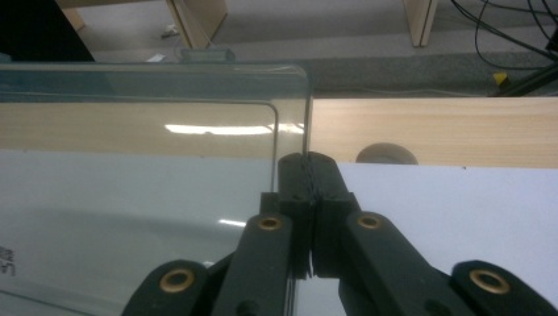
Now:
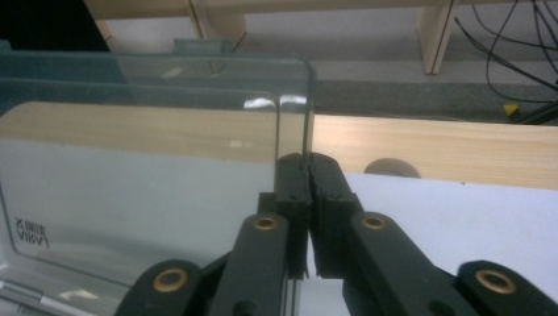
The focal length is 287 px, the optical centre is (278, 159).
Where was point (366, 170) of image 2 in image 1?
[358, 157]
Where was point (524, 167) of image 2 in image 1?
[526, 144]
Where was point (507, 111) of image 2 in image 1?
[497, 80]
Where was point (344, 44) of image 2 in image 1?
[329, 20]
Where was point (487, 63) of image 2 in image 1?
[476, 32]
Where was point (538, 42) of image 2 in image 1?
[528, 7]
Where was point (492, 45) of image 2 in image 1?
[481, 12]
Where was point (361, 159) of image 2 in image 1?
[353, 146]
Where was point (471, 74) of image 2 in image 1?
[460, 44]
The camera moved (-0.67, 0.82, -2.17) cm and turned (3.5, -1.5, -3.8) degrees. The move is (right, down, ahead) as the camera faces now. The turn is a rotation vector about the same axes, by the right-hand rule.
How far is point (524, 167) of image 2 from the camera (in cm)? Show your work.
In image 1: (526, 144)
Lens distortion: small
Without the rotation = (526, 144) rotated by (-3.5, 1.5, 3.8) degrees = (539, 178)
Shift in x = 539 - 524 = 15 px
Pixels from centre = 539 - 278 = 261 px
Depth = (focal length * move right - pixels from centre * move ahead) / shift = (287 * (-0.67) - 261 * (-2.17)) / 15 = (-192.29 - (-566.37)) / 15 = 374.08 / 15 = 24.9 cm
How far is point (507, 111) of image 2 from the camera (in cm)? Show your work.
In image 1: (497, 80)
Lens distortion: small
Without the rotation = (497, 80) rotated by (-3.5, 1.5, 3.8) degrees = (510, 112)
Shift in x = 510 - 507 = 3 px, too small to triangulate
Estimated depth: about 119.1 cm
